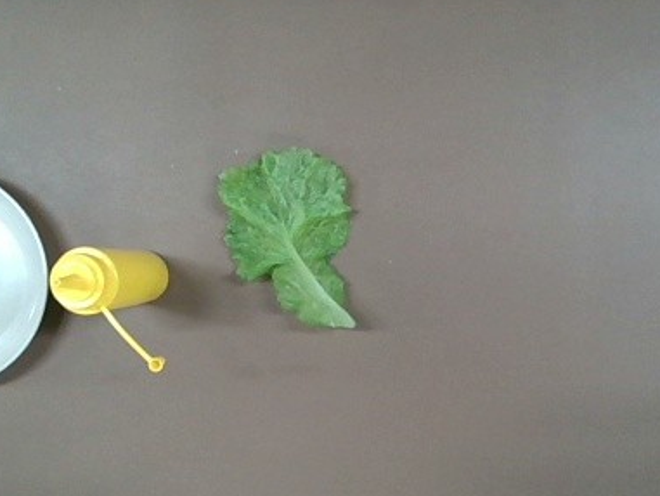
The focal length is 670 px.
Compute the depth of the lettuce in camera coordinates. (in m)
It's 0.583 m away.

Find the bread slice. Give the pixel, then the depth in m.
I don't see any bread slice in this image.

